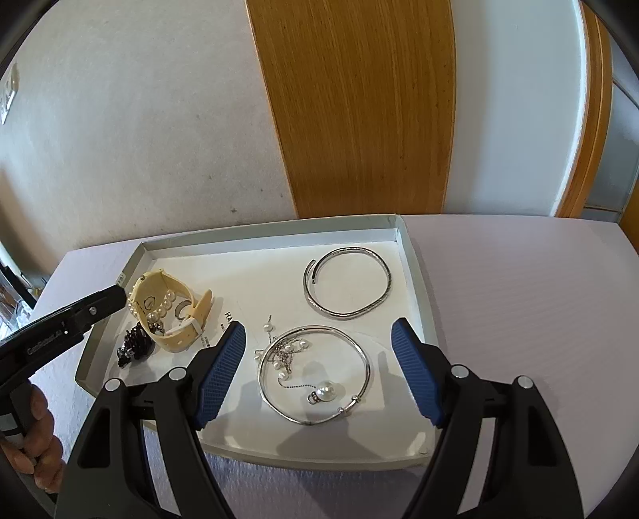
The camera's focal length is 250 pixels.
Q: What distance is the surface at x=245, y=256 from the camera at in inches? Tell me briefly.
A: 9.4 inches from the camera.
Q: What distance is the surface at x=376, y=397 from the camera at in inches? Tell me briefly.
A: 5.2 inches from the camera.
Q: What distance is the surface at x=293, y=409 from the camera at in inches? Tell me briefly.
A: 5.3 inches from the camera.
Q: What distance is the surface at x=290, y=50 from the camera at in inches? Tell me briefly.
A: 5.6 inches from the camera.
Q: What distance is the surface at x=242, y=278 from the camera at in inches? Tell me briefly.
A: 8.6 inches from the camera.
Q: What distance is the surface at x=450, y=189 from the camera at in inches? Tell me briefly.
A: 9.0 inches from the camera.
Q: please estimate depth for the surface at x=477, y=385
Use inches. Tell me briefly.
A: 2.4 inches, roughly.
Q: Estimate the real-world distance between the surface at x=245, y=256 and the surface at x=376, y=397. Use inches. Tell me briefly.
A: 6.9 inches or so.
